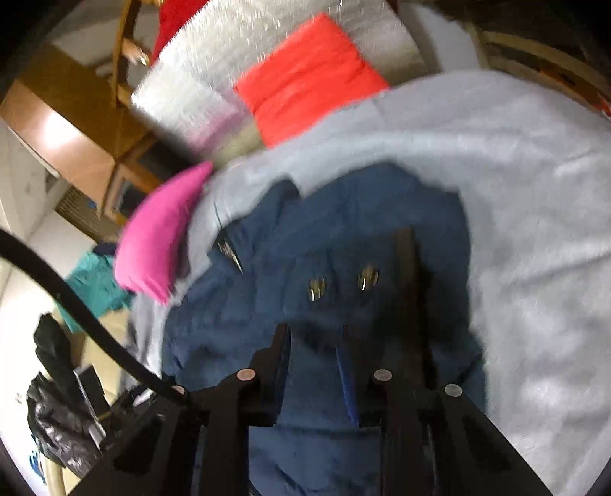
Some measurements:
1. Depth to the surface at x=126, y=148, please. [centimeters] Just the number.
64.0
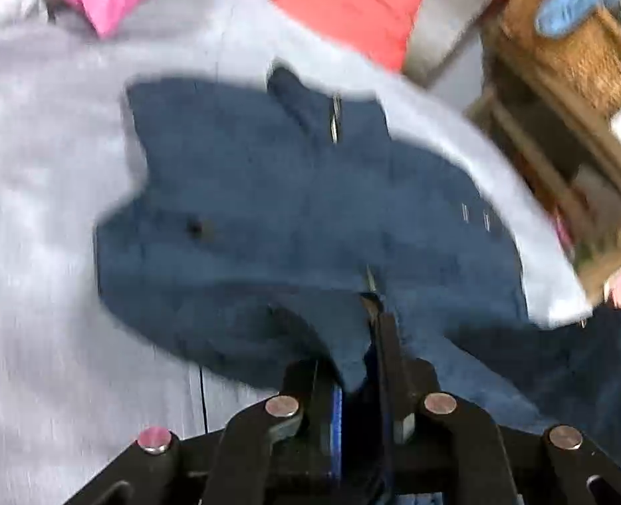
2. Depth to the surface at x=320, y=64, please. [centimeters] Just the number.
67.1
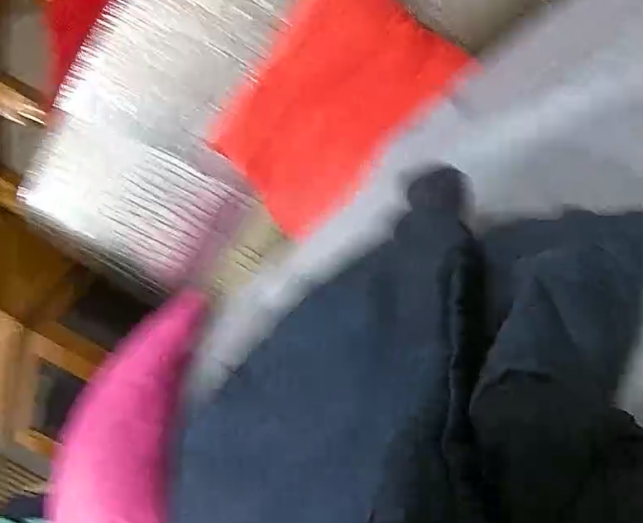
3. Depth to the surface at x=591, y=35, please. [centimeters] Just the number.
37.2
